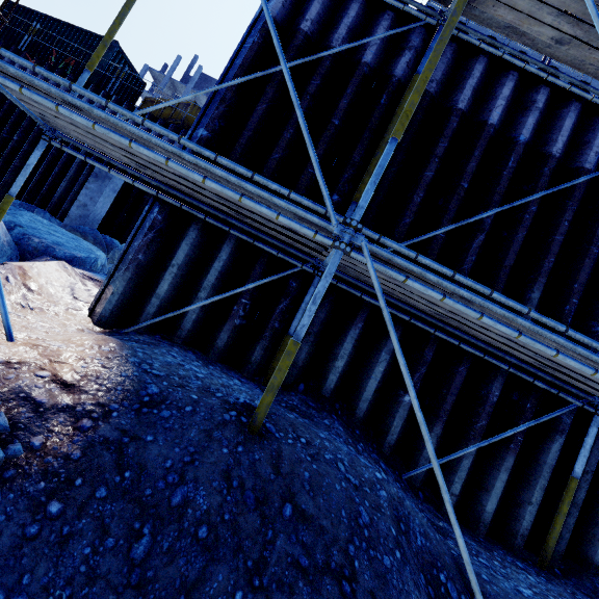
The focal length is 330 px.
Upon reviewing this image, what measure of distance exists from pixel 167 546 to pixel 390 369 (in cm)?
334

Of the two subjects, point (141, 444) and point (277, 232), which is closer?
point (141, 444)

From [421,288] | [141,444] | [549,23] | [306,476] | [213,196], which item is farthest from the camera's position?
[549,23]

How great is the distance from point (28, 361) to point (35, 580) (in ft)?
4.52

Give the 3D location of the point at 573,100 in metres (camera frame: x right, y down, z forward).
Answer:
(3.96, -2.89, 4.88)

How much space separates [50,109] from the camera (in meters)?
3.45

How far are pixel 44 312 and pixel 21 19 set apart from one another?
62.6 feet

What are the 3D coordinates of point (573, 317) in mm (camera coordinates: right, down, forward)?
(3793, 244, 4744)

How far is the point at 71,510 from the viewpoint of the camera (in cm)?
172

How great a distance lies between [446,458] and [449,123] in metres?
4.52

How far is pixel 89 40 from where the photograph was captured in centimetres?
1389

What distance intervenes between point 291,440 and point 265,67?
4.98 metres

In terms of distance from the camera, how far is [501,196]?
469cm

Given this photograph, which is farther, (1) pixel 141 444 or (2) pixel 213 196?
(2) pixel 213 196

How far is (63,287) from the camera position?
474 centimetres

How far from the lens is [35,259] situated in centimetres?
584

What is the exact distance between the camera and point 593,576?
14.1 ft

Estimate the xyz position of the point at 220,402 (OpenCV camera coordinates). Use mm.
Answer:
(-663, 867, 2804)

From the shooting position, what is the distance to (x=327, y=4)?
4.80 meters

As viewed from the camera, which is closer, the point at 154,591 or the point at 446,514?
the point at 154,591

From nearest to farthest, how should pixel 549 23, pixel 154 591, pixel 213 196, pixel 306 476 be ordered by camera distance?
pixel 154 591 < pixel 306 476 < pixel 213 196 < pixel 549 23

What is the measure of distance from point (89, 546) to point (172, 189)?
148 inches

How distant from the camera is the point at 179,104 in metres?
14.1
